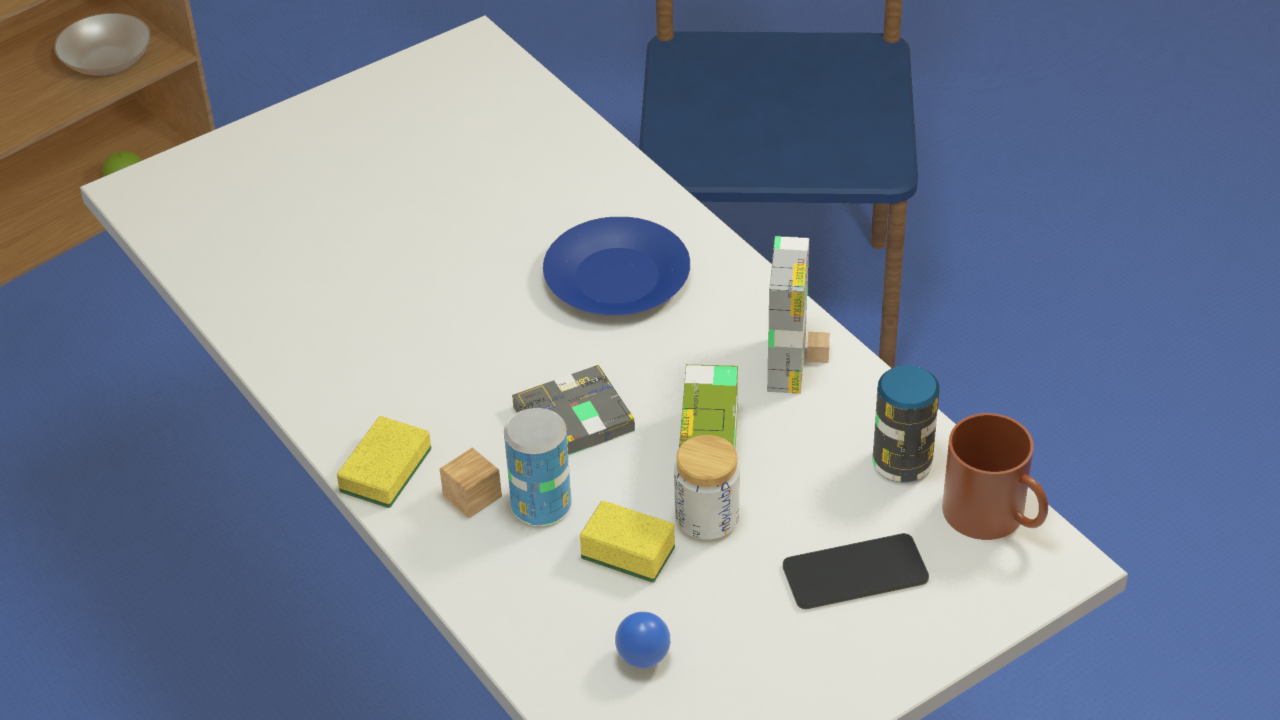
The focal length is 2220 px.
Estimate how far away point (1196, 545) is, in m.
3.502
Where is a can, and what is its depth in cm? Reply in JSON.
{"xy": [538, 466], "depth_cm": 232.0}
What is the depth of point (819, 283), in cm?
396.4
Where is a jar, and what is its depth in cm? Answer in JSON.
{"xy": [707, 487], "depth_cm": 231.1}
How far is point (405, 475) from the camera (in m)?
2.427
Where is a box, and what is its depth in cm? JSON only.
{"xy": [581, 407], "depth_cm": 248.5}
